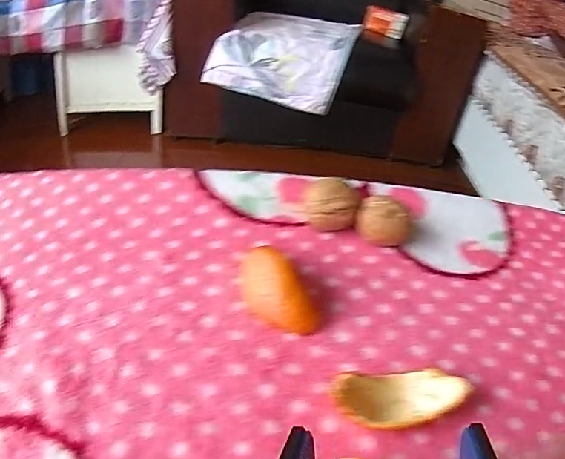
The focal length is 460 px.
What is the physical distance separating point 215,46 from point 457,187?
854 millimetres

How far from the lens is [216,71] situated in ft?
4.144

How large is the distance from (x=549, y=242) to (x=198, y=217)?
26.8cm

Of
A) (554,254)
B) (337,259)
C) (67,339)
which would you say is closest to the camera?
(67,339)

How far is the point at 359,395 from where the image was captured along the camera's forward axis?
18.8 cm

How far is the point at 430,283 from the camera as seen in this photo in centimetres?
27.6

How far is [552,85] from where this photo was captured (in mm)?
891

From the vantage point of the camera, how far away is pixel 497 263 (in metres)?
0.298

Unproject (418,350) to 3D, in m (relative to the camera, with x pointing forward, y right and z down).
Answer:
(0.232, 0.073, 0.065)

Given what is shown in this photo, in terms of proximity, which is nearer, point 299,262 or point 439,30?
point 299,262

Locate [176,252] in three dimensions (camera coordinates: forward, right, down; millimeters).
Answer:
(277, -65, 12)

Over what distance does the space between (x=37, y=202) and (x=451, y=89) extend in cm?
126.2

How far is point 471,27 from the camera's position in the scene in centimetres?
115.9

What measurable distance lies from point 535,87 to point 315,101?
60.0cm

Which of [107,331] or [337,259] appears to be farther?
[337,259]

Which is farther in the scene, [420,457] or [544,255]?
[544,255]

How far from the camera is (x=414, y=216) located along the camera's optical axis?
0.322m

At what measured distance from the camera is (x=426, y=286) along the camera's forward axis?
0.274 meters

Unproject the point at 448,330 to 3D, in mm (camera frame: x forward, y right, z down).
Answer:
(245, 95, 57)

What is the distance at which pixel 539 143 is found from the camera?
911mm

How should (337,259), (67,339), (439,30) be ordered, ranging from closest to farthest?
(67,339), (337,259), (439,30)

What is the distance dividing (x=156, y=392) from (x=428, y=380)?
0.429 ft

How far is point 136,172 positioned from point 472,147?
3.863 ft
